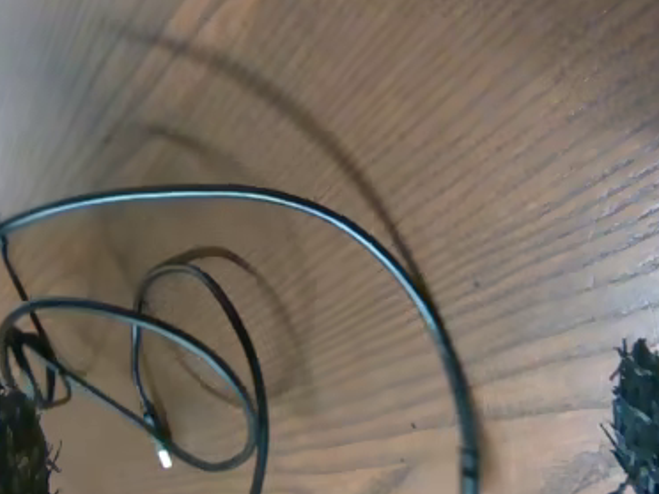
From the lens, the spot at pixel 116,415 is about forty-two centimetres away.
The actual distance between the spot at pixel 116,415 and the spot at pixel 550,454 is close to thirty-three centimetres.
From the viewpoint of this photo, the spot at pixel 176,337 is thirty-two centimetres away.
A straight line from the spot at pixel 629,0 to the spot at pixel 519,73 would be three centimetres long.
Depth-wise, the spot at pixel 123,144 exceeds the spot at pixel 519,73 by fourteen centimetres.
